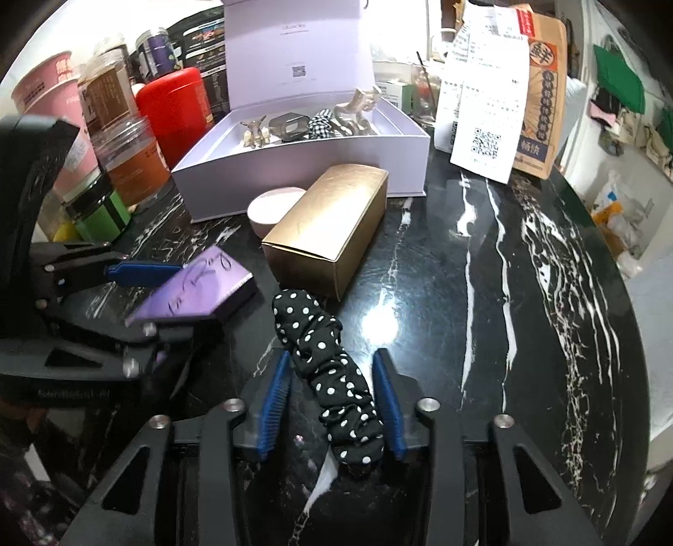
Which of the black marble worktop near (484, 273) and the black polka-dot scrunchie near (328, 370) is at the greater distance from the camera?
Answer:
The black marble worktop is the more distant one.
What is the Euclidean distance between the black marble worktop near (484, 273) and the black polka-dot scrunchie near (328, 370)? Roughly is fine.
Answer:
Best guess: 0.13 meters.
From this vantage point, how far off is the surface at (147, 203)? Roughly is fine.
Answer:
Approximately 0.26 meters.
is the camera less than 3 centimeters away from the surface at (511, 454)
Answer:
No.
